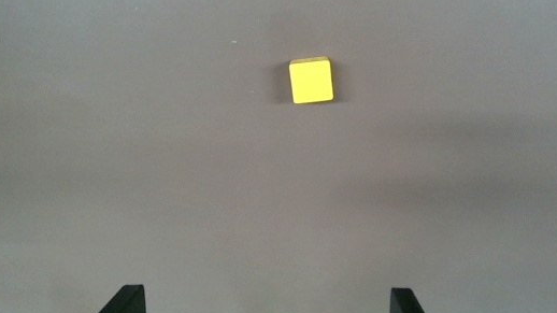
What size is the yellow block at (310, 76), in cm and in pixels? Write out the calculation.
Physical span ≈ 5.3 cm
Edge pixels: (309, 58), (313, 101)
Span in the image = sqrt((313 - 309)^2 + (101 - 58)^2) = 43 px
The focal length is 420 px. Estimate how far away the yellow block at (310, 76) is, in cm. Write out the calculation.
Distance from the camera = focal length * physical span / span in the image = 420 * 5.3 / 43 = 51.8 cm
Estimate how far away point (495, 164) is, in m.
0.591
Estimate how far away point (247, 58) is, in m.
0.551
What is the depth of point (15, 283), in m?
0.666
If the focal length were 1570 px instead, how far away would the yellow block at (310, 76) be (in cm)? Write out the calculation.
Distance from the camera = focal length * physical span / span in the image = 1570 * 5.3 / 43 = 193.5 cm
